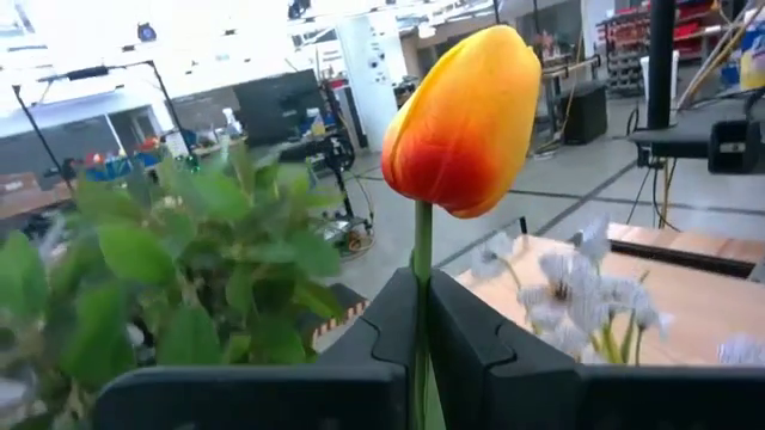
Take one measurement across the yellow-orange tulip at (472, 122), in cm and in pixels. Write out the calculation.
Real size ≈ 2.8 cm
Edges: (419, 86), (525, 157)
Apparent size = √((525 - 419)² + (157 - 86)²) = 128 px
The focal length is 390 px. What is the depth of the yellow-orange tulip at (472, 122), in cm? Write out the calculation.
Distance from the camera = focal length · real size / apparent size = 390 · 2.8 / 128 = 8.5 cm
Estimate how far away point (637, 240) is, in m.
0.80
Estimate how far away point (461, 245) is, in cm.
290.3
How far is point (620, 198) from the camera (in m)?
2.92
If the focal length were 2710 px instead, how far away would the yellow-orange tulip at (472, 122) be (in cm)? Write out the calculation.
Distance from the camera = focal length · real size / apparent size = 2710 · 2.8 / 128 = 59.3 cm
